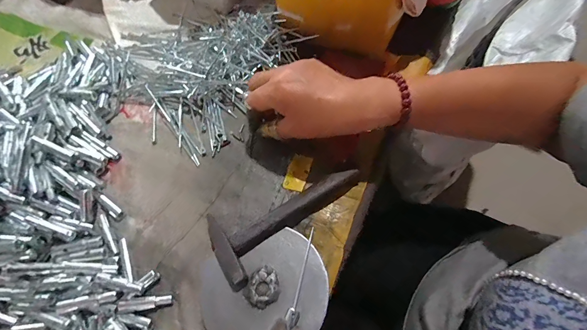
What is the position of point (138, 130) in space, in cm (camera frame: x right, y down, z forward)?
(-20.7, -4.6, 41.7)

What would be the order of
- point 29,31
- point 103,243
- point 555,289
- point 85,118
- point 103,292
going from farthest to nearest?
1. point 29,31
2. point 85,118
3. point 103,243
4. point 103,292
5. point 555,289

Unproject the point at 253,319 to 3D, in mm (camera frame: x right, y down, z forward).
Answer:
(-38, 147, 297)

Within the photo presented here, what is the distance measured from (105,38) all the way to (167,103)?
0.565 ft

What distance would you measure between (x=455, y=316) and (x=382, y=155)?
8.04 inches

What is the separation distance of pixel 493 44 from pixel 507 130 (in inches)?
10.94

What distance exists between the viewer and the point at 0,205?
0.339m

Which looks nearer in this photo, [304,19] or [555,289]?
[555,289]

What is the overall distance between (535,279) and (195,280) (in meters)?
0.316

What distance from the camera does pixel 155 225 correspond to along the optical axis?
35.4 cm

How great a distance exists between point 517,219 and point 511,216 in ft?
0.059

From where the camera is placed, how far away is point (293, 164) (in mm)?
371

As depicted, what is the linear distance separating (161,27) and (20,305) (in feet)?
1.305

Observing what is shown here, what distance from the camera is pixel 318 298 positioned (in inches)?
11.95

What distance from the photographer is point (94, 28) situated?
49.3 centimetres

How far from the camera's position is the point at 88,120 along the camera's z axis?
0.396m

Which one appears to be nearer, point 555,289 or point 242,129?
point 555,289

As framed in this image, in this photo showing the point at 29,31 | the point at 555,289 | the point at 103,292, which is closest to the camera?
the point at 555,289

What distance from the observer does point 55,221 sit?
1.136ft

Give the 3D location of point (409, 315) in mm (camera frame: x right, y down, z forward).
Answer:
(151, 195, 405)

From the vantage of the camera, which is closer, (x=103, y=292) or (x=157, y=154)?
(x=103, y=292)

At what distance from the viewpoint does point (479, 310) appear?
0.974 feet

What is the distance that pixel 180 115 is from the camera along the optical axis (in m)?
0.417
